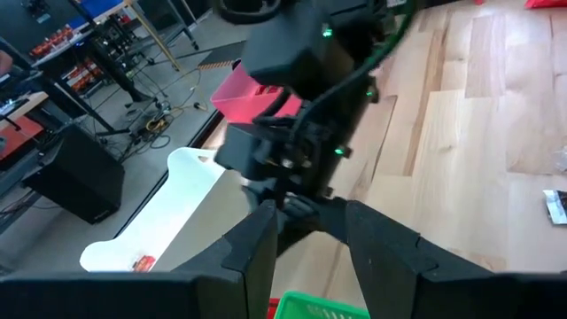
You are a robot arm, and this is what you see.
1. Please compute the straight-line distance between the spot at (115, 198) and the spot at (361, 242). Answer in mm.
2557mm
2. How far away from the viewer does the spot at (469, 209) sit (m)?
0.276m
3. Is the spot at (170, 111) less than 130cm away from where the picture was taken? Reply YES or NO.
NO
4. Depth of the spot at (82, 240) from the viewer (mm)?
2093mm
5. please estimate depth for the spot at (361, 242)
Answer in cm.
8.9cm
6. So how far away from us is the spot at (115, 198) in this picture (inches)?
88.1in
